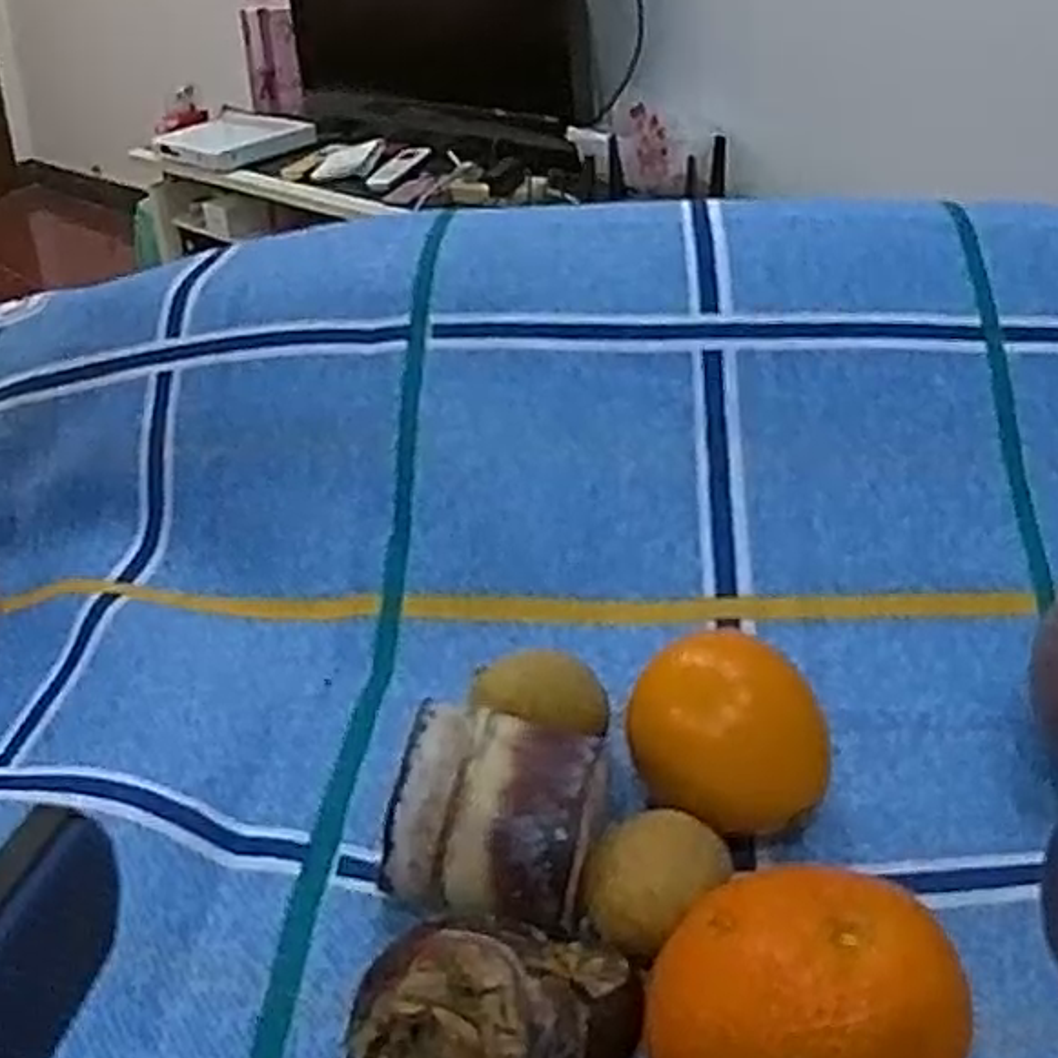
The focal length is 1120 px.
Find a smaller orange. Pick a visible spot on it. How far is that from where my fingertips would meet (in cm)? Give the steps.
Where the fingertips would meet: pixel (576, 789), depth: about 13.1 cm
Smaller orange: pixel (723, 720), depth: about 19.6 cm
Forward = object depth - fingertip depth = 19.6 - 13.1 = 6.5 cm
Right of the fingertips: about 2.6 cm
Down from the fingertips: about 0.5 cm
Straight-line distance = sqrt(forward^2 + right^2 + down^2) = sqrt(6.5^2 + 2.6^2 + 0.5^2) = 7.0 cm
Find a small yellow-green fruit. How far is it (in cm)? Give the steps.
Pixel: (541, 687)
Edge pixels: (483, 668), (609, 706)
Span in the image = sqrt((609 - 483)^2 + (706 - 668)^2) = 132 px
Real span: about 2.5 cm
Distance = focal length * real span / span in the image = 1120 * 2.5 / 132 = 21.2 cm
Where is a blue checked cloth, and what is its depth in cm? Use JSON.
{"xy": [279, 481], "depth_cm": 28.9}
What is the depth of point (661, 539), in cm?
26.9
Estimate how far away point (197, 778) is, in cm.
21.0
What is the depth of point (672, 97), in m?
1.676
